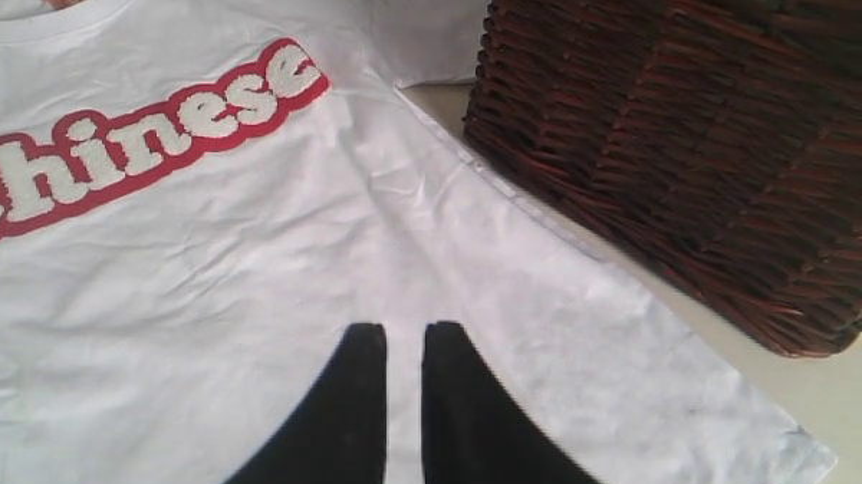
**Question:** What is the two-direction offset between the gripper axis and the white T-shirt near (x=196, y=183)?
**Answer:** Left by 5.4in; down by 3.9in

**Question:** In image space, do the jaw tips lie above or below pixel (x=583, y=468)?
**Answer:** Above

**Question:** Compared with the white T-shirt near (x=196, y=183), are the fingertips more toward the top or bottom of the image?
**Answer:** Bottom

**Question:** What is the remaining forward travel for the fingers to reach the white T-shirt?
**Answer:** 14.1in

